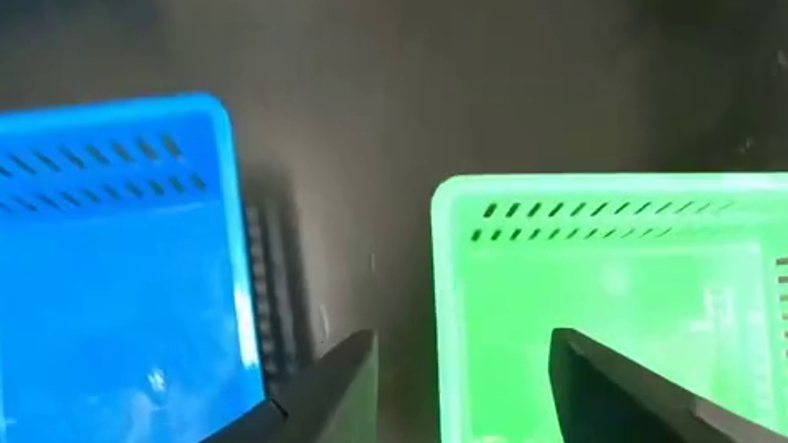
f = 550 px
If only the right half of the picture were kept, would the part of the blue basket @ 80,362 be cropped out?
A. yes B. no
A
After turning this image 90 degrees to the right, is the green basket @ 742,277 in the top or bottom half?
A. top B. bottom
B
